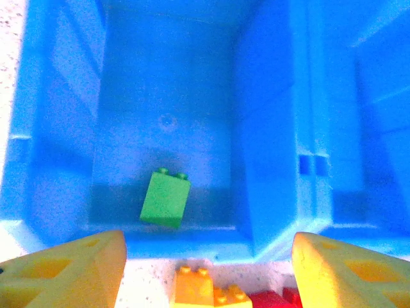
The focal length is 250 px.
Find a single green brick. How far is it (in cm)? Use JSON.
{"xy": [165, 198], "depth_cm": 19.4}
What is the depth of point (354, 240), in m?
0.202
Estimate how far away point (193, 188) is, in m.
0.231
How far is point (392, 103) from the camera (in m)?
0.245
